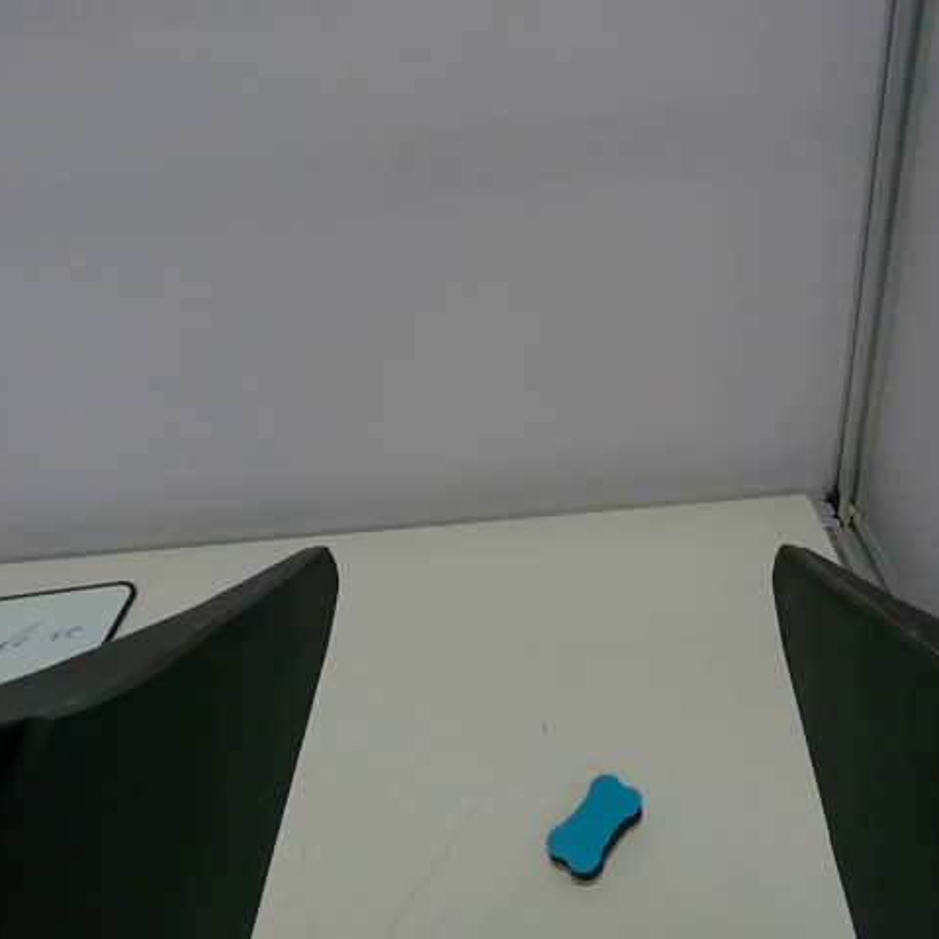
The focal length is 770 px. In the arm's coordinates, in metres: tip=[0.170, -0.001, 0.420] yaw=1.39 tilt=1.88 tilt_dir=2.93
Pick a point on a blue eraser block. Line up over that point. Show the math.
Blue eraser block: at (580, 842)
Where the gripper would land: below the picture
Offset right in the picture ≈ -0.026 m
Offset up in the picture ≈ 0.188 m
Picture right, in the arm's axes = (cos(yaw), sin(yaw)) = (cos(1.39), sin(1.39)) = (0.180, 0.984)
Picture up, in the arm's axes = (-sin(yaw), cos(yaw)) = (-0.984, 0.180)
Move = offset right × picture right + offset up × picture up = -0.026 × (0.180, 0.984) + 0.188 × (-0.984, 0.180) = (-0.190, 0.008) m
New position = tip + move = (0.170, -0.001) + (-0.190, 0.008) = (-0.020, 0.007) m
Length of the move = √((-0.190)² + 0.008²) = 0.190 m
Already lined up (within 0.02 m)? 0.190 ≥ 0.02, so no
